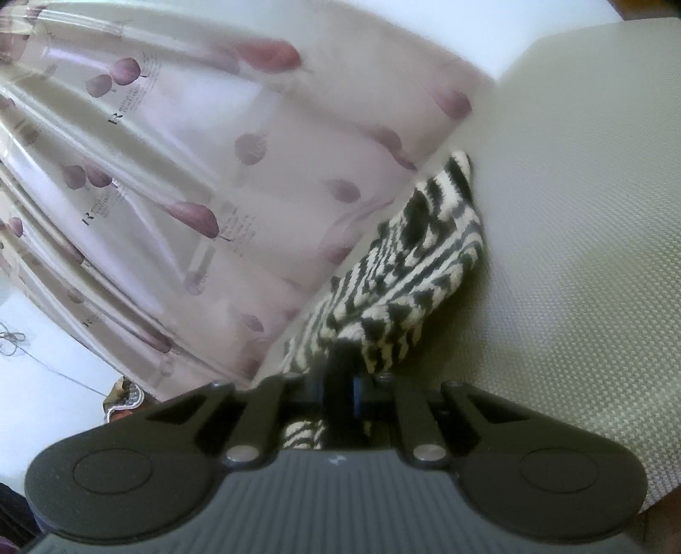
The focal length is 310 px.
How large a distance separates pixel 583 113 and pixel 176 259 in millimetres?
970

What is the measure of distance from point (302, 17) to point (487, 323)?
0.617 metres

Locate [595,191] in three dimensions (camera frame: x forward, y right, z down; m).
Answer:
(0.159, 0.173, -0.063)

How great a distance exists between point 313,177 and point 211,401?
646mm

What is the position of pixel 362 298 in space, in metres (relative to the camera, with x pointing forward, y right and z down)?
(0.399, 0.029, 0.016)

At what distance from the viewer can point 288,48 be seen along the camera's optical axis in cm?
48.3

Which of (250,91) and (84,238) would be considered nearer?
(250,91)

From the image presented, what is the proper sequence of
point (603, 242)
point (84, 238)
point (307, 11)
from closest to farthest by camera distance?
point (603, 242), point (307, 11), point (84, 238)

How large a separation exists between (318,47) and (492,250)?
507 mm

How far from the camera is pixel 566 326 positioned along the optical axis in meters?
0.140

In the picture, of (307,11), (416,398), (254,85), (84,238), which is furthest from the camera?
(84,238)

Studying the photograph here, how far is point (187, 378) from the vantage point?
3.883 ft

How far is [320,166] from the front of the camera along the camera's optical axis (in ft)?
2.129

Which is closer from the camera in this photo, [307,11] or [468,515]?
[468,515]

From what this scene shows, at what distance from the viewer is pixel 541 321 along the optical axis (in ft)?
0.522

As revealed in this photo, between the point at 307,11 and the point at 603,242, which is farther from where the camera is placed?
the point at 307,11

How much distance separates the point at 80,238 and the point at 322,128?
0.852 metres

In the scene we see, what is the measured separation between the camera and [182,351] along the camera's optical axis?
100.1 cm

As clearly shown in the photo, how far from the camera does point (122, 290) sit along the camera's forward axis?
87.0cm

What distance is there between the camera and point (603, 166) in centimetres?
15.8

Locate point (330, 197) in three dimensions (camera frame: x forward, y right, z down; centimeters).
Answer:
(68.8, -2.0, -19.3)

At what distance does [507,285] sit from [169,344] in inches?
42.33

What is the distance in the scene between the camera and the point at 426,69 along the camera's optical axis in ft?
1.600
